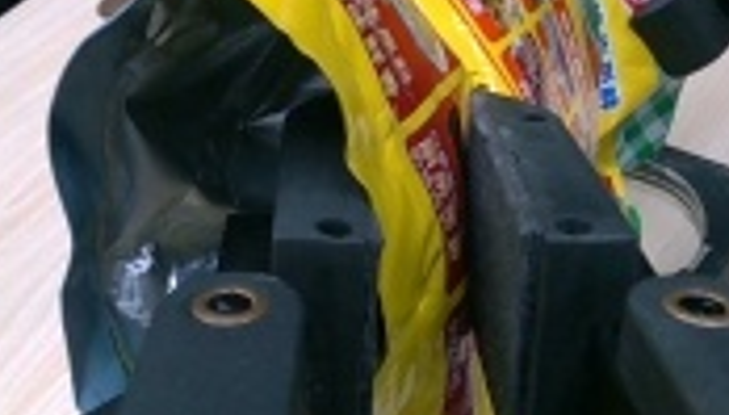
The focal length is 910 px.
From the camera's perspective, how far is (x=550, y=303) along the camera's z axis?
8.4 cm

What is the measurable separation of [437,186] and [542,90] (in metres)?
0.044

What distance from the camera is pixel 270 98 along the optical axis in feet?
0.352

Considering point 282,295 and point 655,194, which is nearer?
point 282,295

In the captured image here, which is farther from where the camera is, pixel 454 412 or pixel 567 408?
pixel 454 412

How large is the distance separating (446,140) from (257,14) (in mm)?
28

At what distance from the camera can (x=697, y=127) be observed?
15.93 inches

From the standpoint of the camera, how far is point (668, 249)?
0.277m

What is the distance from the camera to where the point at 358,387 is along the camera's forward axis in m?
0.085

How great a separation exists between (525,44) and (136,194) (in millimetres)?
65

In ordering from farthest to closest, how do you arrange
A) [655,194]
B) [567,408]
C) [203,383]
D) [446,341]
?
[655,194], [446,341], [567,408], [203,383]

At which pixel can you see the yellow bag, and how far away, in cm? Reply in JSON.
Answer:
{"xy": [454, 6], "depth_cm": 12.8}

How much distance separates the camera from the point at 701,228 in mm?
265

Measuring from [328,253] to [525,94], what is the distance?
0.065 metres

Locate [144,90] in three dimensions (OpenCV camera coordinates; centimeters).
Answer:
(-2.6, -1.4, 10.8)

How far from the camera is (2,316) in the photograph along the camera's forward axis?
0.400 m

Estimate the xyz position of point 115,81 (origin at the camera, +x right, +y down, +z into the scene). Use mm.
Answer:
(-31, -16, 111)

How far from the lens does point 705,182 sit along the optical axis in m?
0.268
